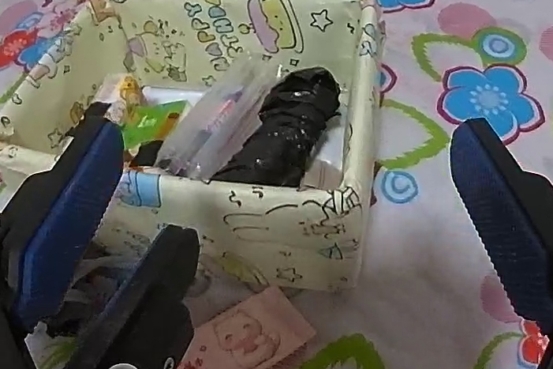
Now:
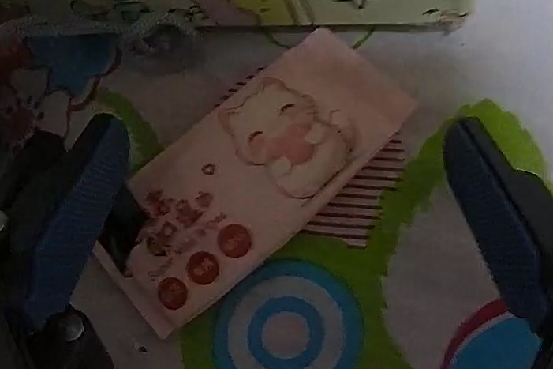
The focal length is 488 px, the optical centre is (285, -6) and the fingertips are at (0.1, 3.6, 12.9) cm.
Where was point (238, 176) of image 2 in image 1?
[217, 353]
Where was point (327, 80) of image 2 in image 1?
[271, 314]
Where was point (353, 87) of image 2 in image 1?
[284, 319]
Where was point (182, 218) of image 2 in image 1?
out of view
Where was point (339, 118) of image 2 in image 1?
[273, 334]
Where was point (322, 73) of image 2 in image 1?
[268, 310]
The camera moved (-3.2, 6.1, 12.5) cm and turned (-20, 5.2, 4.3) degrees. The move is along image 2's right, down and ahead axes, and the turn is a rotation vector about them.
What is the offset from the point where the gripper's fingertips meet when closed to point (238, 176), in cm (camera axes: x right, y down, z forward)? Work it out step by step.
In image 1: (217, 353)
Lens distortion: too large to triangulate
Estimated depth ≈ 11.8 cm
Right of the camera ≈ -1.2 cm
Down from the camera ≈ 4.6 cm
From the fingertips = (right, down, depth) − fingertips = (-1.2, 4.6, 11.8) − (0.1, 3.6, 12.9) = (-1.3, 1.0, -1.1) cm
Between the fingers? yes
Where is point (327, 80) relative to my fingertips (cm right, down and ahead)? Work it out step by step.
In image 1: (271, 314)
Lens distortion: significant, but it mostly cancels in the depth
Corrected for the turn = (271, 314) rotated by (20, -5.2, -4.3) degrees = (246, 111)
Disparity in x = 246 − 327 = -81 px
Pixels from centre = 246 − 285 = -39 px
Depth = (focal length × move right − pixels from centre × move ahead) ÷ disparity = (488 × (-3.2) − (-39) × 12.5) ÷ (-81) = (-1561.6 − (-487.5)) ÷ (-81) = -1074.1 ÷ (-81) = 13.3 cm
Right of the camera = (x − centre x) × depth ÷ focal length = (327 − 285) × 13.3 ÷ 488 = 1.1 cm
Down from the camera = (y − centre y) × depth ÷ focal length = (80 − (-6)) × 13.3 ÷ 488 = 2.3 cm
From the fingertips = (right, down, depth) − fingertips = (1.1, 2.3, 13.3) − (0.1, 3.6, 12.9) = (1.0, -1.3, 0.4) cm
Between the fingers? maybe
